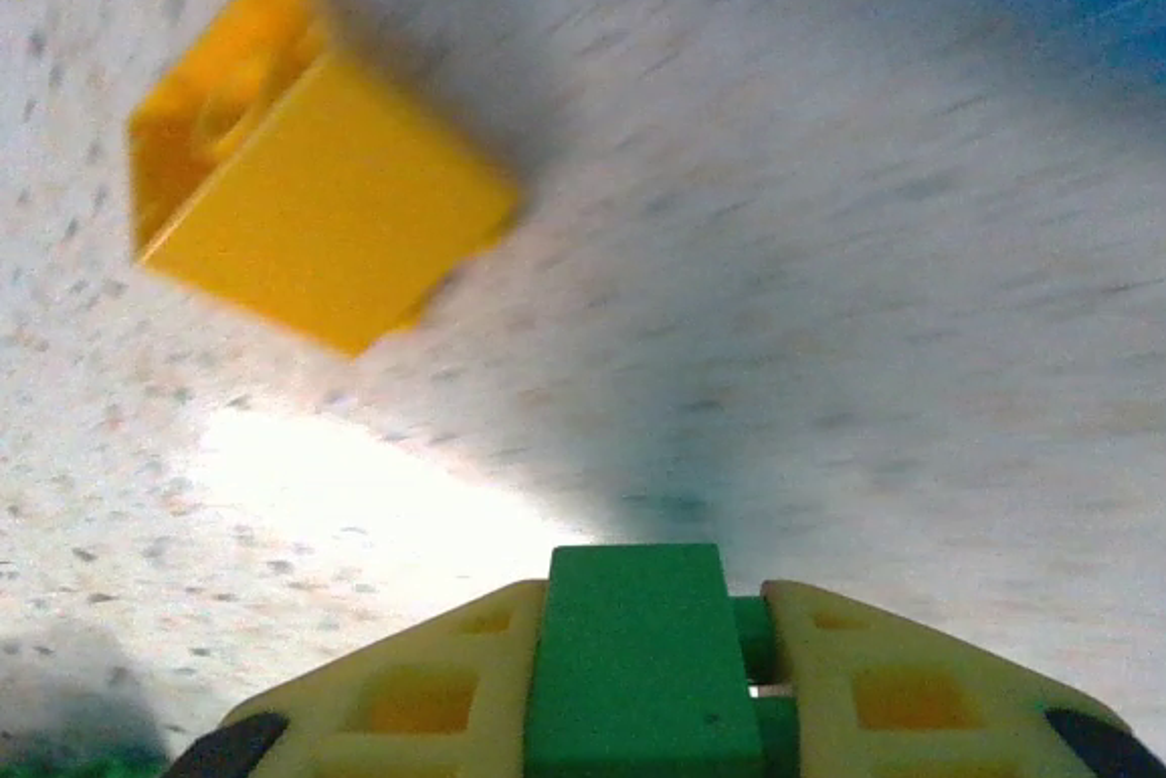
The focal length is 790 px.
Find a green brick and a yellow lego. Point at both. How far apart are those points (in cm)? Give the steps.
Green brick: at (639, 720), depth ≈ 6.5 cm
Yellow lego: at (308, 195), depth ≈ 8.3 cm
Offset in the image plane ≈ 5.8 cm
Depth offset = 8.3 - 6.5 = 1.8 cm
Straight-line distance = √(offset in the image plane² + depth offset²) = √(5.8² + 1.8²) = 6.1 cm
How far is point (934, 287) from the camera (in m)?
0.11
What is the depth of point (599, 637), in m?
0.07
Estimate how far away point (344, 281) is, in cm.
9.2
